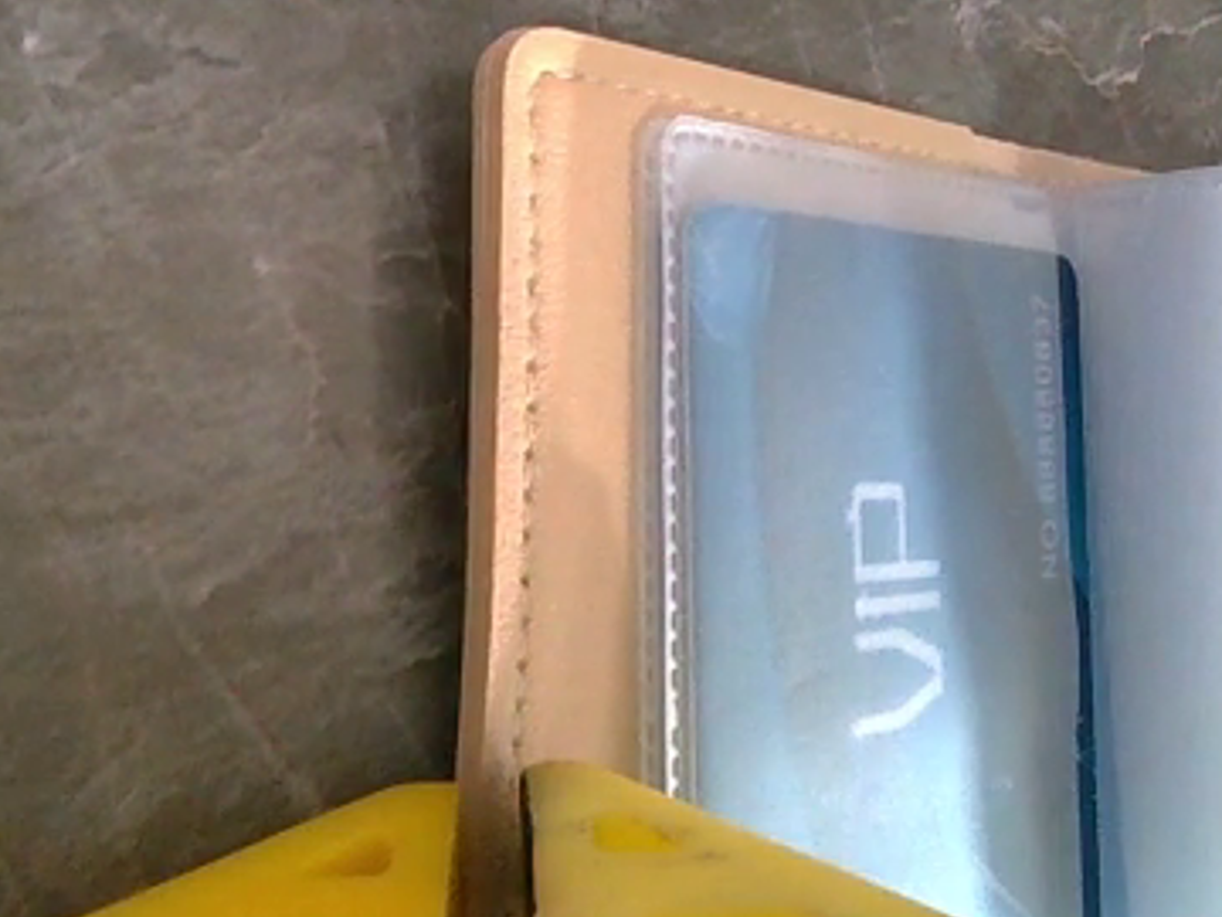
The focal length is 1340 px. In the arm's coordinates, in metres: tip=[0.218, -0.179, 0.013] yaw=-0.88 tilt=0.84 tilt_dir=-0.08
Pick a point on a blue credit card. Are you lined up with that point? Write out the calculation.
Blue credit card: pixel (870, 514)
Where the gripper would land if it went straight down: (474, 828)
Error right in the picture: about 0.035 m
Error up in the picture: about 0.022 m
Picture right, in the arm's axes = (cos(yaw), sin(yaw)) = (cos(-0.88), sin(-0.88)) = (0.637, -0.771)
Picture up, in the arm's axes = (-sin(yaw), cos(yaw)) = (0.771, 0.637)
Move = error right * picture right + error up * picture up = 0.035 * (0.637, -0.771) + 0.022 * (0.771, 0.637) = (0.039, -0.013) m
Target = tip + move = (0.218, -0.179) + (0.039, -0.013) = (0.257, -0.192) m
Distance to move = sqrt(0.039^2 + (-0.013)^2) = 0.041 m
Lined up (within 0.02 m)? 0.041 >= 0.02, so no
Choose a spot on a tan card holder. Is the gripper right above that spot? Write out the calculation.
Tan card holder: pixel (565, 545)
Where the gripper would land if it went straight down: (474, 828)
Error right in the picture: about 0.004 m
Error up in the picture: about 0.020 m
Picture right, in the arm's axes = (cos(yaw), sin(yaw)) = (cos(-0.88), sin(-0.88)) = (0.637, -0.771)
Picture up, in the arm's axes = (-sin(yaw), cos(yaw)) = (0.771, 0.637)
Move = error right * picture right + error up * picture up = 0.004 * (0.637, -0.771) + 0.020 * (0.771, 0.637) = (0.018, 0.010) m
Target = tip + move = (0.218, -0.179) + (0.018, 0.010) = (0.236, -0.169) m
Distance to move = sqrt(0.018^2 + 0.010^2) = 0.021 m
Lined up (within 0.02 m)? 0.021 >= 0.02, so no
